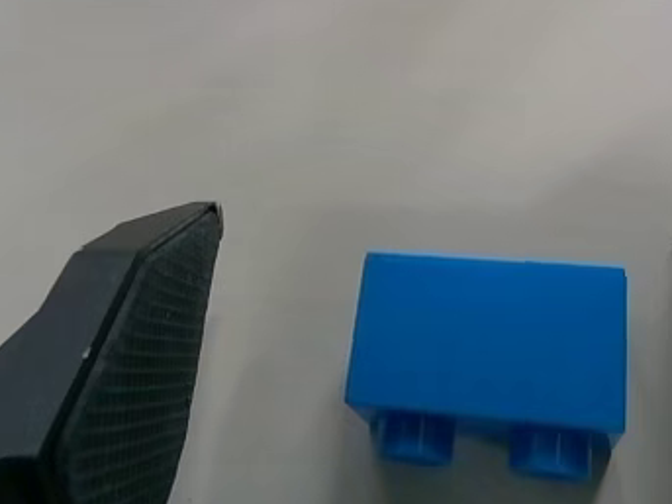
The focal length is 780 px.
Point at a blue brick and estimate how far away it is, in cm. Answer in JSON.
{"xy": [488, 346], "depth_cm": 8.6}
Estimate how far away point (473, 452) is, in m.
0.096
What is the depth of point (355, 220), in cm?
11.3
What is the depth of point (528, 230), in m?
0.108
